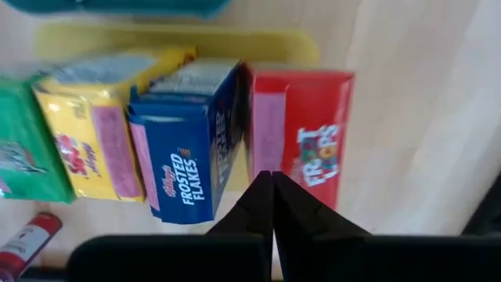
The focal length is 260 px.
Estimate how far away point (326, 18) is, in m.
0.21
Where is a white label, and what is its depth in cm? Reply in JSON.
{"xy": [23, 245], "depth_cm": 28.8}
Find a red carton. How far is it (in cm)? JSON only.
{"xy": [300, 98], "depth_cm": 10.8}
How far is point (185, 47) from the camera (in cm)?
21.7
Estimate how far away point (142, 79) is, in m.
0.14
